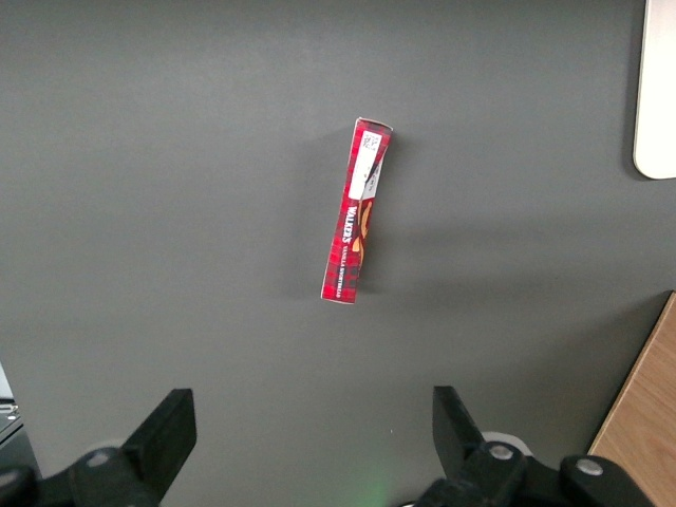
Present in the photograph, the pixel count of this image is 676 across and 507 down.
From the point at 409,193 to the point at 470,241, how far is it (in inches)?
4.27

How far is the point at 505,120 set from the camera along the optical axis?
1.697 ft

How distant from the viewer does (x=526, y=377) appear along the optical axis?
62.0cm

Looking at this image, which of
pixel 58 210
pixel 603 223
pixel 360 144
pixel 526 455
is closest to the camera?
pixel 526 455

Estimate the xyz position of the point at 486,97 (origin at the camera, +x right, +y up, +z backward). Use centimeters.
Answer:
(18.2, 20.2, -51.1)

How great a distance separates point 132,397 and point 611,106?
0.823m

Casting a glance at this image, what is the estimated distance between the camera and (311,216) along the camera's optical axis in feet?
1.873

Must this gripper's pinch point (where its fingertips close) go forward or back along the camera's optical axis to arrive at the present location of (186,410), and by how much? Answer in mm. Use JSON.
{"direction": "back", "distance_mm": 23}

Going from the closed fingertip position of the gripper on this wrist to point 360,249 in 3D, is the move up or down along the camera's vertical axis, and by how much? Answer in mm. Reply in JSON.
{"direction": "up", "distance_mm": 63}

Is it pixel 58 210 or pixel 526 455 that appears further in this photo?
pixel 58 210

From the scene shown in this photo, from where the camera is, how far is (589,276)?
0.568 meters

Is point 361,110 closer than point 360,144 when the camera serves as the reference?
No

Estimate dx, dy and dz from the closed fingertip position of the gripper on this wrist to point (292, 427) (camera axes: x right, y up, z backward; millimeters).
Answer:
(-69, -226, -513)

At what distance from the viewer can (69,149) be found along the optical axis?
0.567 metres

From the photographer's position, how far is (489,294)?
58.5cm

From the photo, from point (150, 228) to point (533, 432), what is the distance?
0.668 meters

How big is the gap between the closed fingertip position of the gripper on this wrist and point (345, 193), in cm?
31.4

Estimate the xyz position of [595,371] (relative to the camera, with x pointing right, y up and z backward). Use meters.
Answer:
(0.381, -0.168, -0.610)

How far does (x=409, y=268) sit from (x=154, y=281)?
38.0 cm

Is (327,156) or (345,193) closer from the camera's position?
(345,193)

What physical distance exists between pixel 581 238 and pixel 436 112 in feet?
0.855

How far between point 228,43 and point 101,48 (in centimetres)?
16.8

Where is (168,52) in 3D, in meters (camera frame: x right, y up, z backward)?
(-0.221, 0.265, -0.522)

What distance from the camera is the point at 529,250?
56.3cm

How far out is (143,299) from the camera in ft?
2.059

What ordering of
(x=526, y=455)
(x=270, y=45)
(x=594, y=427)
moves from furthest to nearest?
1. (x=594, y=427)
2. (x=270, y=45)
3. (x=526, y=455)

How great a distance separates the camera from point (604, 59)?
0.489 m
